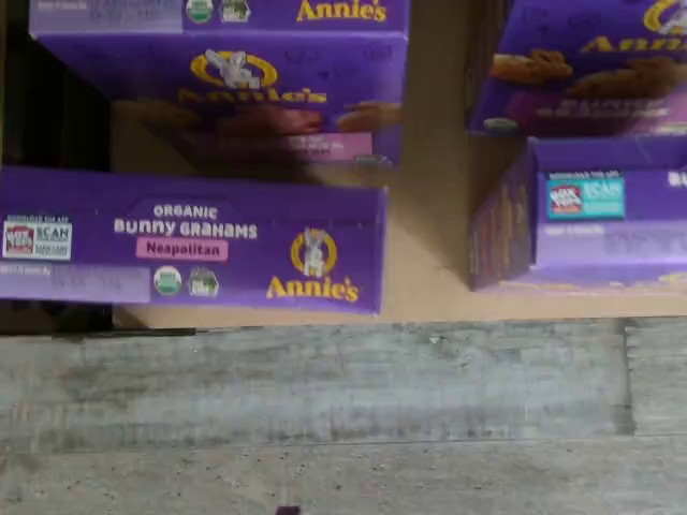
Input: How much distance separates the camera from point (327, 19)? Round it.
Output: 9 inches
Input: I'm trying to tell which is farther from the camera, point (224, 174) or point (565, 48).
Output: point (224, 174)
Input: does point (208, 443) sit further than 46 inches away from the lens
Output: no
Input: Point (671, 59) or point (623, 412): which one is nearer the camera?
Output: point (671, 59)
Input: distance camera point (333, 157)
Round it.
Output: 16 inches
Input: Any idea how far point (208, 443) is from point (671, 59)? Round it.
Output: 15 inches
